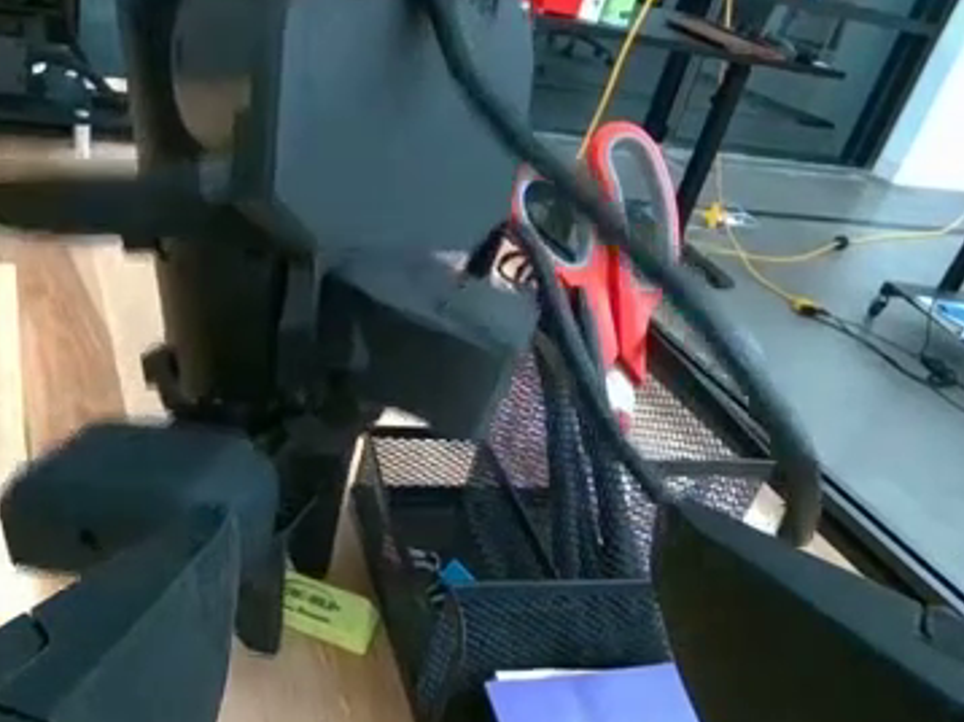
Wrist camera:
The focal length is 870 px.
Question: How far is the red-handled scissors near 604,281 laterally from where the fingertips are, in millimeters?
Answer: 69mm to the right

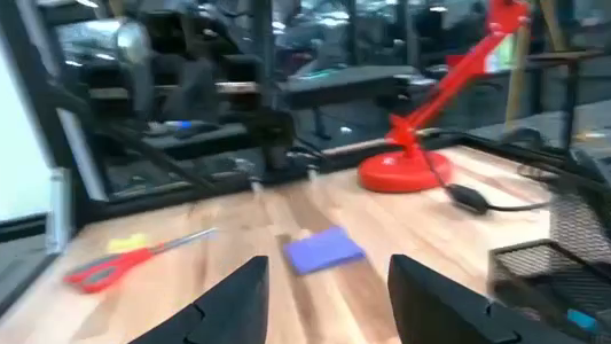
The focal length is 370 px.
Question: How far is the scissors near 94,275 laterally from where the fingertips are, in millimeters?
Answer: 258mm to the left

